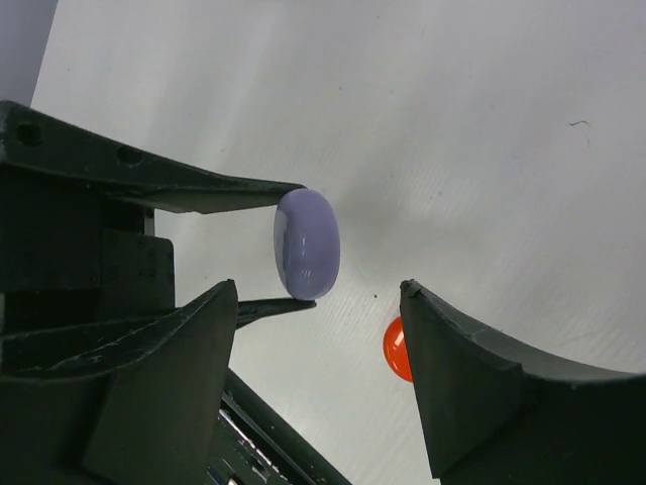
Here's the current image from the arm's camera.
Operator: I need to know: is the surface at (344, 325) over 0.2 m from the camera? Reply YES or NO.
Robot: YES.
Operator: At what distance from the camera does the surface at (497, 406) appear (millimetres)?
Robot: Approx. 69 mm.
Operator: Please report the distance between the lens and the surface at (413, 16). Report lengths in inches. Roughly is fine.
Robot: Approx. 11 in.
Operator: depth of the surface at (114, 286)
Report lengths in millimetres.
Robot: Approx. 170 mm.
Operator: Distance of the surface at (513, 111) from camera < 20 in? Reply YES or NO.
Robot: YES.
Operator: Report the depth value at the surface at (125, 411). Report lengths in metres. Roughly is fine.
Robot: Approx. 0.06 m.
